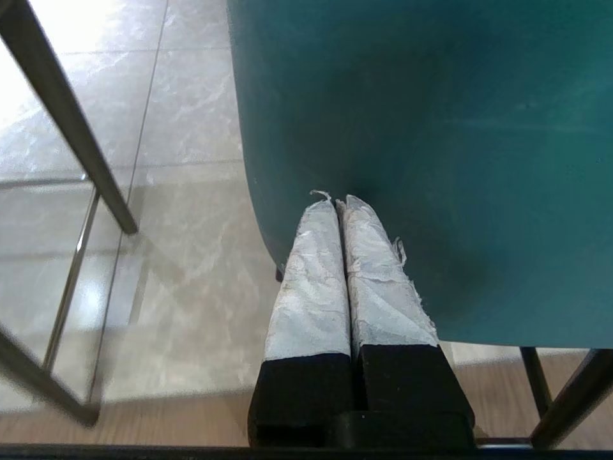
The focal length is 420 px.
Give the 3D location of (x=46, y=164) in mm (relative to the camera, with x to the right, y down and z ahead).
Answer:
(-696, -175, 1103)

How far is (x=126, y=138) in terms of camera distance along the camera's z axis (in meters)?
1.182

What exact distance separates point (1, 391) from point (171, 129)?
2.541ft

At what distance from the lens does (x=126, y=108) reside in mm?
1267

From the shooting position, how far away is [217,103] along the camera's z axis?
51.17 inches

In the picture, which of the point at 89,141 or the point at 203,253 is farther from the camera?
the point at 203,253

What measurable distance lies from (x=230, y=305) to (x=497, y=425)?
547 millimetres

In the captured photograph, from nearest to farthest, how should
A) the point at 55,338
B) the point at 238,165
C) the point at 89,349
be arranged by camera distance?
the point at 55,338 < the point at 89,349 < the point at 238,165

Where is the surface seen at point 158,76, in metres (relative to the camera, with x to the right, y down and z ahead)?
(-0.493, -0.508, 1.383)

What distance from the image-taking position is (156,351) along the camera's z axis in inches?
31.22

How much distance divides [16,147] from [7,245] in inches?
14.23

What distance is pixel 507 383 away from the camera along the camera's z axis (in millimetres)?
784

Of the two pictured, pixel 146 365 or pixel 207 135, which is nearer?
pixel 146 365

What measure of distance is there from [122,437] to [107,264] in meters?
0.370

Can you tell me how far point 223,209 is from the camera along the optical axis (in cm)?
102.8

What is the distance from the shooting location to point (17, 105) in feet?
4.112

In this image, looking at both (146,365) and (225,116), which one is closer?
(146,365)

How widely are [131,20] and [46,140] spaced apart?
0.720 m

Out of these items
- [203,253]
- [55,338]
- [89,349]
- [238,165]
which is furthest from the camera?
[238,165]

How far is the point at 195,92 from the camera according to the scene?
133.4cm

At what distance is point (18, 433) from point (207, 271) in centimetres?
43.4

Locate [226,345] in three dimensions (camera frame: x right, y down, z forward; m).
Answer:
(-0.156, 0.226, 0.807)

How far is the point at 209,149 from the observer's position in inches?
45.89
